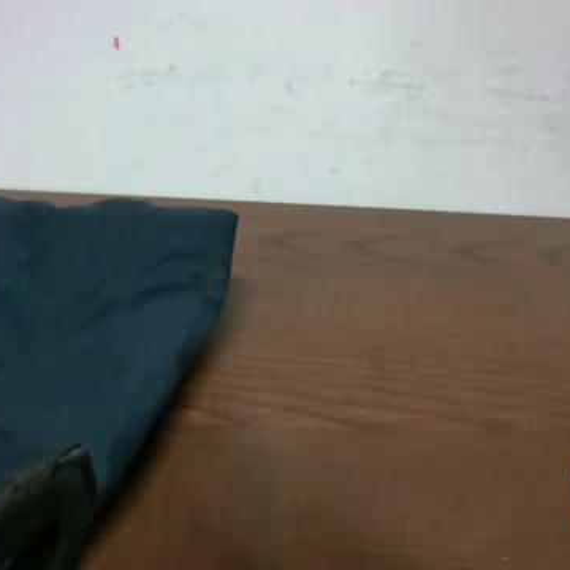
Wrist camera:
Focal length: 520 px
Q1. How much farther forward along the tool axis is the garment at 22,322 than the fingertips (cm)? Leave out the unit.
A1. 21.2

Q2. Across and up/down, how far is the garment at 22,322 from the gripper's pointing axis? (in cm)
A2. left 20.1, then down 9.2

